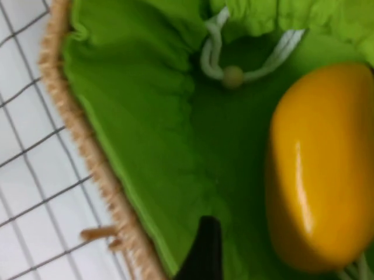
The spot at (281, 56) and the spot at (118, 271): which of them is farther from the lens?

The spot at (118, 271)

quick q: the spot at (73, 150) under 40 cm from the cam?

Yes

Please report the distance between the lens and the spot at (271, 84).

Approx. 23.1 cm

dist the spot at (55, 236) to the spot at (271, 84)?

Approx. 21.8 cm

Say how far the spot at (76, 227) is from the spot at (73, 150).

Approx. 6.5 cm

